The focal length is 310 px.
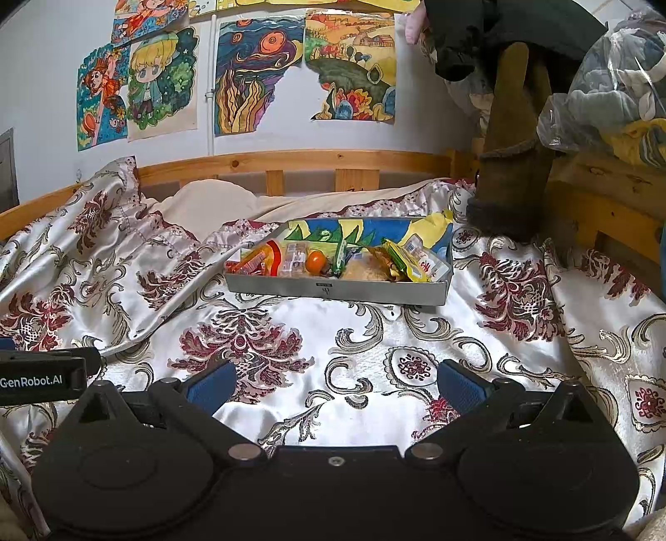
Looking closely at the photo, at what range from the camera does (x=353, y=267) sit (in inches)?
18.54

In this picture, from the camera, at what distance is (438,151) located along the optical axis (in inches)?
32.61

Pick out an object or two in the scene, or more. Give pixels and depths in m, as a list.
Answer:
- tray (337, 289): 0.429 m
- brown plush form (514, 137): 0.392 m
- snacks (340, 256): 0.489 m
- light pine bed rail (291, 160): 0.774 m

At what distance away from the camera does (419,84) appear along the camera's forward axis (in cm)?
73.8

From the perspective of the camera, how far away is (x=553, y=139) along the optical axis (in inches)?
11.74

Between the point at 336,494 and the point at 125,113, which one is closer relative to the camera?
the point at 336,494

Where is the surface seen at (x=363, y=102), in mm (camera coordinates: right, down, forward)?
(74, -521, 766)

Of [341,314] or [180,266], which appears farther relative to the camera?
[180,266]

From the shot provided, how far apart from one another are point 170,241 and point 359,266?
428 millimetres

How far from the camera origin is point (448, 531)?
0.114 ft

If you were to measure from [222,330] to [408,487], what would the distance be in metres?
0.368

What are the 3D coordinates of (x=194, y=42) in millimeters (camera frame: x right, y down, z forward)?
(-425, -730, 635)

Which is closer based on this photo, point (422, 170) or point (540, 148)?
point (540, 148)

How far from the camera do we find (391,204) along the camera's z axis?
0.700 meters

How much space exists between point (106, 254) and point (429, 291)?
64.4 centimetres

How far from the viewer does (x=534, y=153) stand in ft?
1.266

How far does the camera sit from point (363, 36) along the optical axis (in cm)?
67.1

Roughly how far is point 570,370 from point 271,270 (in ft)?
1.411
